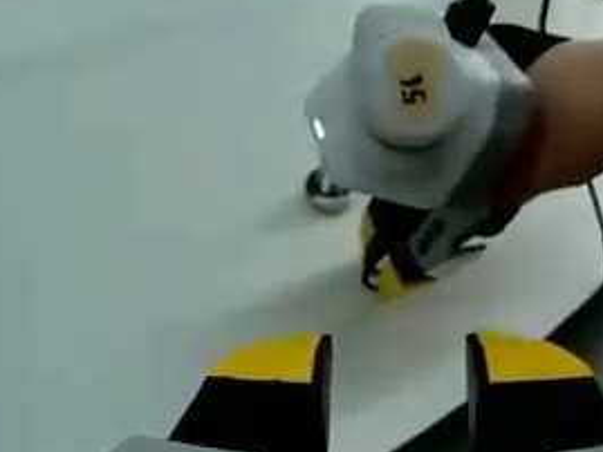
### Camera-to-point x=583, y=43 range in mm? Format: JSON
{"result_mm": 167}

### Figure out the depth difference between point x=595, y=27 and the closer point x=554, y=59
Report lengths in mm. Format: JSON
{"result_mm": 467}

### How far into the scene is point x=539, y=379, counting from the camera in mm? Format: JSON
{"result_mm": 85}

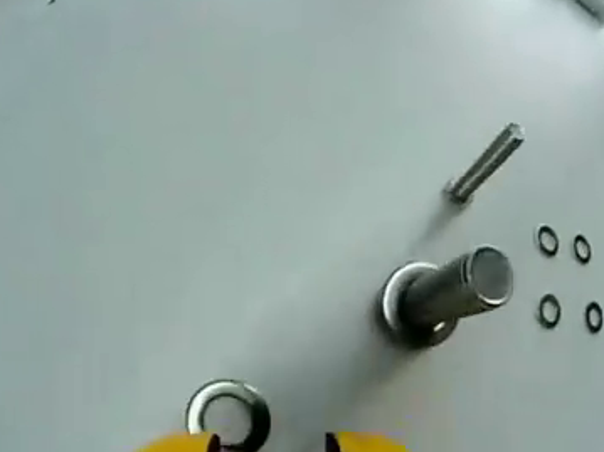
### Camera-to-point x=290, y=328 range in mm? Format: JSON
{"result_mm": 148}

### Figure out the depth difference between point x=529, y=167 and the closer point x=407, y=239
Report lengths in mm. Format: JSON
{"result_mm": 26}

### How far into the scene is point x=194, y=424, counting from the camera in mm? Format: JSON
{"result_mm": 128}

